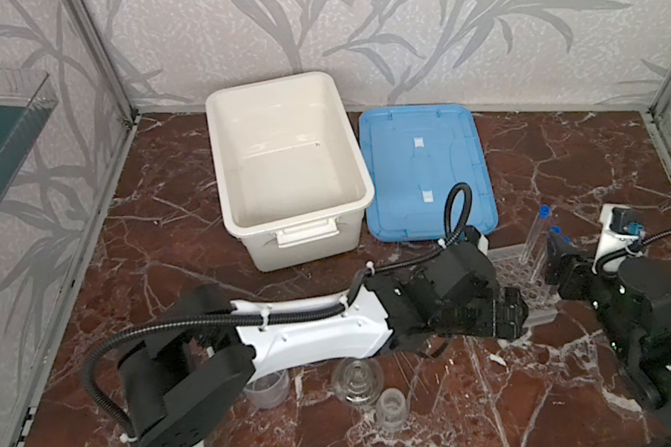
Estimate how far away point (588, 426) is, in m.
0.822
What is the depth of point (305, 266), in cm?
99.1
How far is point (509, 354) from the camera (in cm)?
89.2
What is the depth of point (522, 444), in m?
0.810
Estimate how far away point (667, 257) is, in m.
1.010
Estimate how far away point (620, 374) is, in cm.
62.7
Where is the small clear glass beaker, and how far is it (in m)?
(393, 417), 0.822 m
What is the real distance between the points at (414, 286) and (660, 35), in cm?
82.9
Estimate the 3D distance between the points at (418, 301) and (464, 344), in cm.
29.8
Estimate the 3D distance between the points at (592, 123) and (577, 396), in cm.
60.5
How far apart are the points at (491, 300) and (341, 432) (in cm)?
30.9
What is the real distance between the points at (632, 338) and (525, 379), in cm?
29.5
